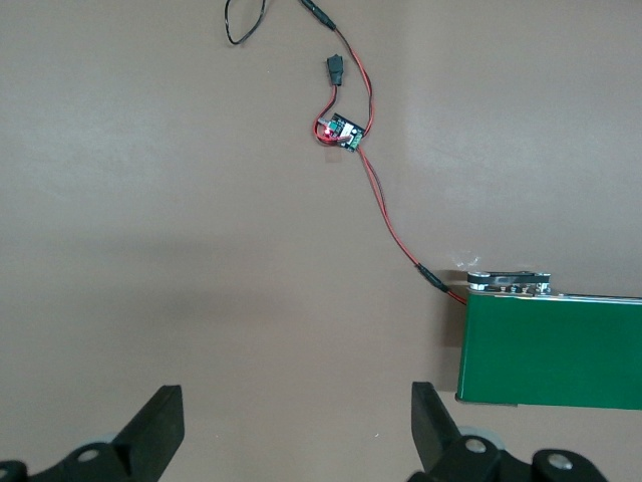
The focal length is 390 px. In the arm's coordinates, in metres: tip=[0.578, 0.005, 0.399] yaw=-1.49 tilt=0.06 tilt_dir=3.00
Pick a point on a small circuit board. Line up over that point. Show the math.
Small circuit board: pixel (339, 128)
Where the gripper would land: (320, 247)
Gap right in the picture: about 0.030 m
Gap up in the picture: about 0.167 m
Picture right, in the arm's axes = (cos(yaw), sin(yaw)) = (cos(-1.49), sin(-1.49)) = (0.081, -0.997)
Picture up, in the arm's axes = (-sin(yaw), cos(yaw)) = (0.997, 0.081)
Move = gap right * picture right + gap up * picture up = 0.030 * (0.081, -0.997) + 0.167 * (0.997, 0.081) = (0.169, -0.016) m
New position = tip + move = (0.578, 0.005) + (0.169, -0.016) = (0.747, -0.011) m
Distance to move = sqrt(0.169^2 + (-0.016)^2) = 0.170 m
Already lined up (within 0.02 m)? 0.170 >= 0.02, so no
